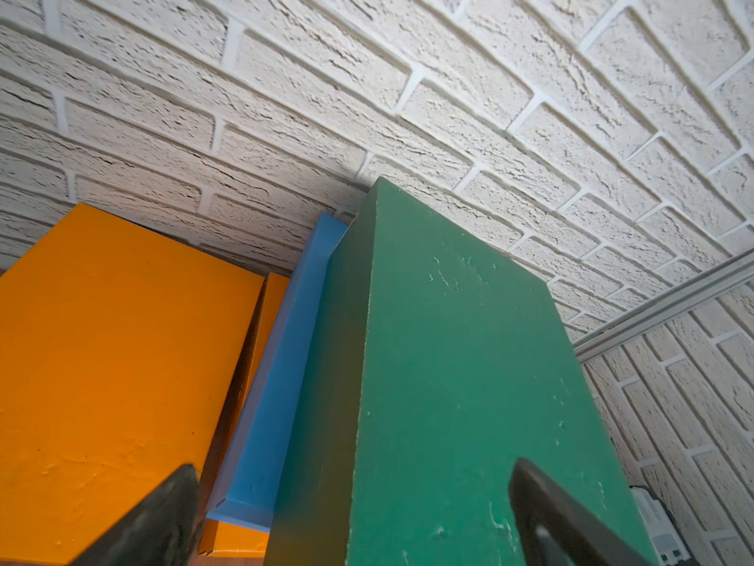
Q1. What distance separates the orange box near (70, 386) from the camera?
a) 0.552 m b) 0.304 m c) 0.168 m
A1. b) 0.304 m

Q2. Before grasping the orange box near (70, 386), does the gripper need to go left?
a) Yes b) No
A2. a) Yes

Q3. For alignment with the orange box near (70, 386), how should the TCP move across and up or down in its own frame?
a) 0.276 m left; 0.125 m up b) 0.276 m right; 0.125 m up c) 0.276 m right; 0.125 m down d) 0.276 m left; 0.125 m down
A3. d) 0.276 m left; 0.125 m down

